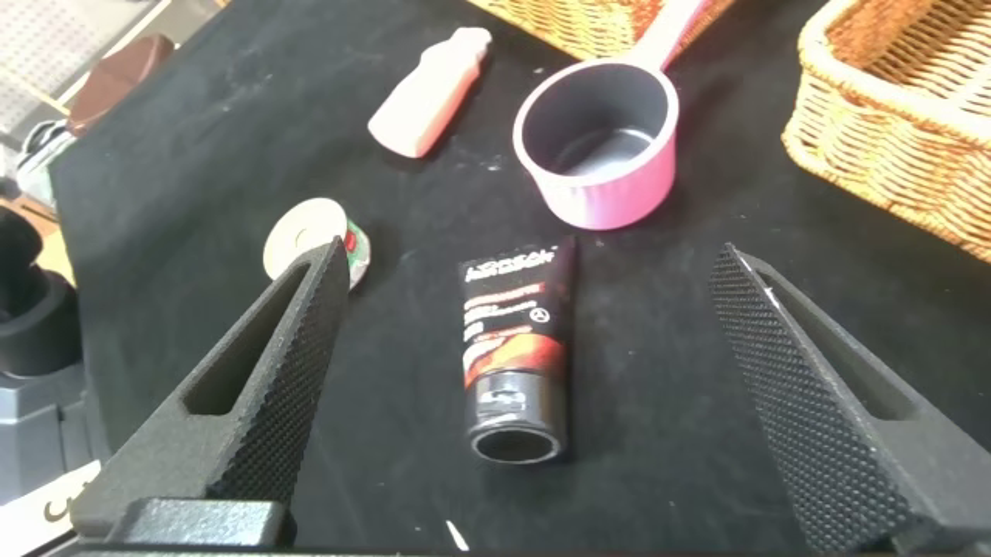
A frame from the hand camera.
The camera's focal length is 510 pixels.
A gripper closing on the tube needs an opening of about 0.051 meters.
The estimated distance from the pink cup seen at (596, 118) to the tube seen at (514, 283) is 0.127 meters.
